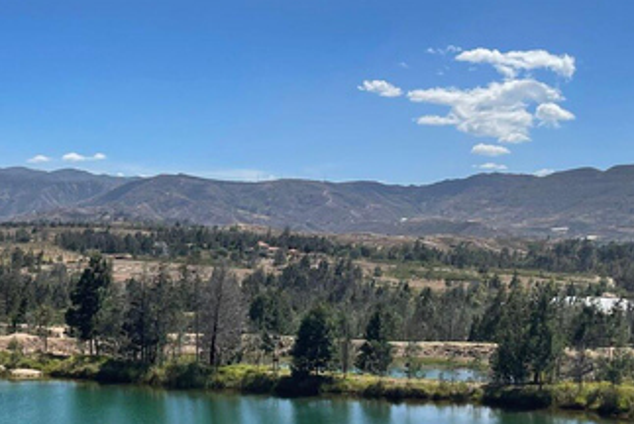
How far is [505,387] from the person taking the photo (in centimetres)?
7079

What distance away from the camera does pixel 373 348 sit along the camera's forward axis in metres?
74.7

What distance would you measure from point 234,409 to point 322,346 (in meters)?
11.1

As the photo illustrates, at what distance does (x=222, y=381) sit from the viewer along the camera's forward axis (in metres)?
68.8

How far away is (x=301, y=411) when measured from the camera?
61359mm

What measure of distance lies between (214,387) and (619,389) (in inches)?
1264

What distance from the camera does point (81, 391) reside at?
6326 centimetres

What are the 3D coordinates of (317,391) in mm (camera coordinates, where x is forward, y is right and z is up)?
(68415, -82, -15420)

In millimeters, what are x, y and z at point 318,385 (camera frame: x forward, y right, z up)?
(68889, 76, -15005)

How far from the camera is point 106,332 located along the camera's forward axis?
249 ft

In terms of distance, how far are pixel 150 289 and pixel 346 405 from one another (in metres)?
22.5

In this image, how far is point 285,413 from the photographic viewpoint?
6020cm

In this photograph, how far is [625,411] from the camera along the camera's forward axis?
65499mm

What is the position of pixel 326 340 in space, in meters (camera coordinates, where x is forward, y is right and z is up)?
(68.78, 0.68, -11.05)

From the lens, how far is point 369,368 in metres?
76.1
